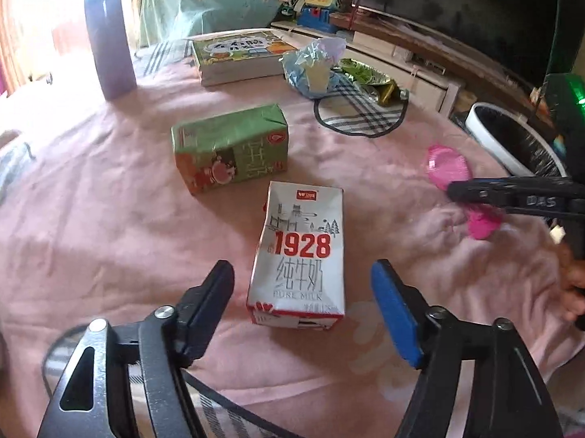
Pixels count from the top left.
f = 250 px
> Which is at less depth: the green carton @ (231, 147) or the plaid mat @ (361, 115)?
green carton
> Which object has the greater depth, the white milk carton @ (300, 253) or the blue plastic bag @ (312, 66)?
blue plastic bag
> Does the green carton @ (231, 147) have a width larger than 92 mm? Reply YES or NO.
NO
> At what distance from the camera does the pink tablecloth @ (110, 224) appear? (Unit: mm) Leave out the unit.
156
